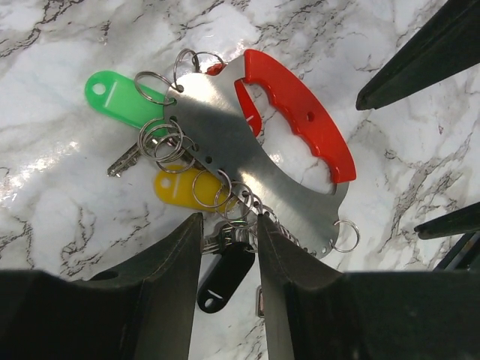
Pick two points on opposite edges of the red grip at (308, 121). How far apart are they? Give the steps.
Real span: about 11.6 cm
Edges: (246, 50), (356, 175)
Apparent span = sqrt((356 - 246)^2 + (175 - 50)^2) = 167 px
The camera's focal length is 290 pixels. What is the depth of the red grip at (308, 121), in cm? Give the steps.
Distance = focal length * real span / apparent span = 290 * 11.6 / 167 = 20.1 cm
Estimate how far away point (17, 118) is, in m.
0.136
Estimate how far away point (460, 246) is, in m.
0.290
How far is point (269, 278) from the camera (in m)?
0.088
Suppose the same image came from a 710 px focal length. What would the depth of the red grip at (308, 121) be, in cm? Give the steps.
Distance = focal length * real span / apparent span = 710 * 11.6 / 167 = 49.3 cm
